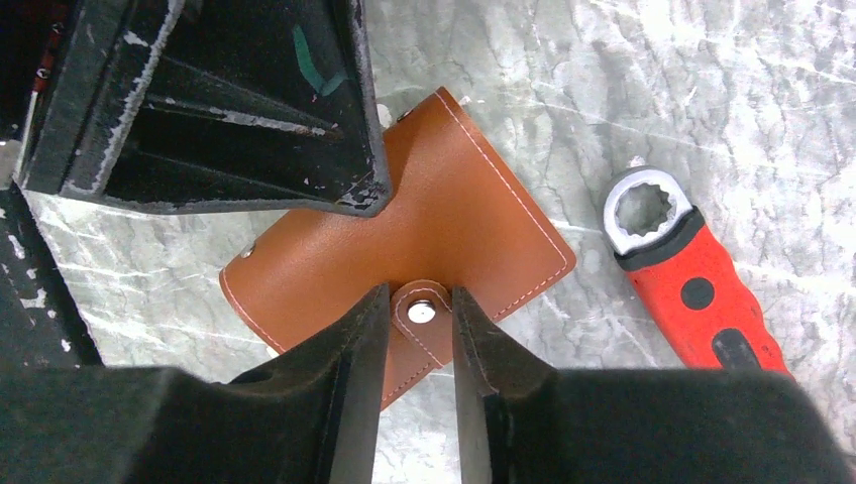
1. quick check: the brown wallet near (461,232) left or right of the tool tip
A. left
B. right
B.
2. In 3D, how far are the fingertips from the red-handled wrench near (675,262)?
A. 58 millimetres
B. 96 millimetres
B.
